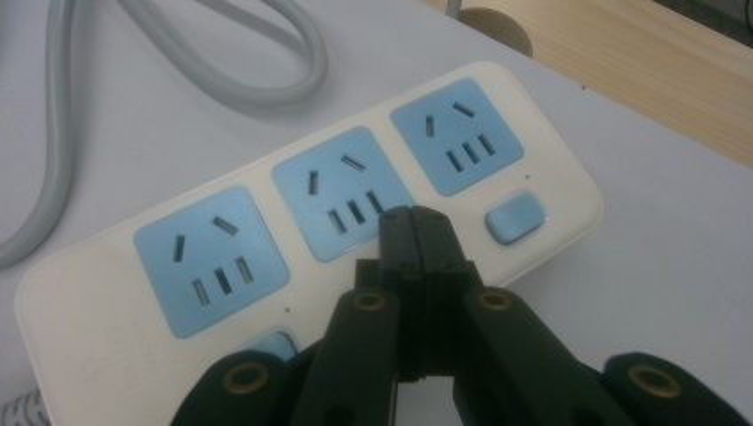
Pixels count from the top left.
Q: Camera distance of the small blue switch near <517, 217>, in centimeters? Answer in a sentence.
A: The camera is separated from the small blue switch near <517, 217> by 11.7 centimeters.
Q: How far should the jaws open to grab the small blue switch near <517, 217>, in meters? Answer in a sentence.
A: The small blue switch near <517, 217> has a width of 0.012 meters.
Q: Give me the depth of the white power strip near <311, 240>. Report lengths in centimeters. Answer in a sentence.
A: The distance between the lens and the white power strip near <311, 240> is 11.1 centimeters.
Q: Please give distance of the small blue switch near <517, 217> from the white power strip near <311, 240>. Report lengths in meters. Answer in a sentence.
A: The white power strip near <311, 240> lies at a distance from the small blue switch near <517, 217> of about 0.062 meters.
